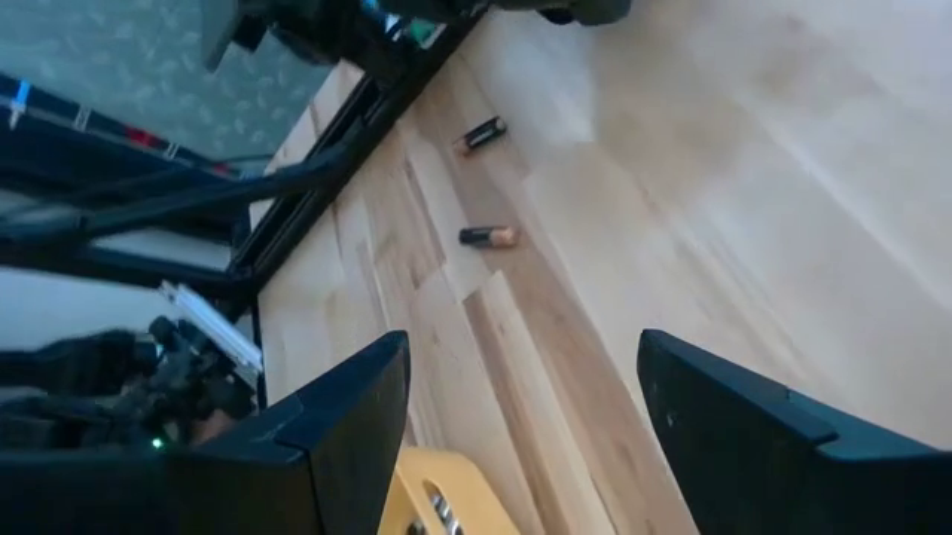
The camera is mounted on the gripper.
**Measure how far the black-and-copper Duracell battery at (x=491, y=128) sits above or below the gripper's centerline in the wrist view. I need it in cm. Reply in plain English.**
In the tool frame, the up-or-down offset from the tool line to the black-and-copper Duracell battery at (x=491, y=128) is 2.5 cm up.

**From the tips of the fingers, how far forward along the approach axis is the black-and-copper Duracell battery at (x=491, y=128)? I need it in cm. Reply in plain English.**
Counting only the direction the gripper points, the black-and-copper Duracell battery at (x=491, y=128) is ahead of the jaw tips by 29.6 cm.

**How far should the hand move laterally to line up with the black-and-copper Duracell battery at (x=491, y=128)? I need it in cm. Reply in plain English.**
The left/right displacement of the black-and-copper Duracell battery at (x=491, y=128) relative to the tool tip is 0.5 cm to the left.

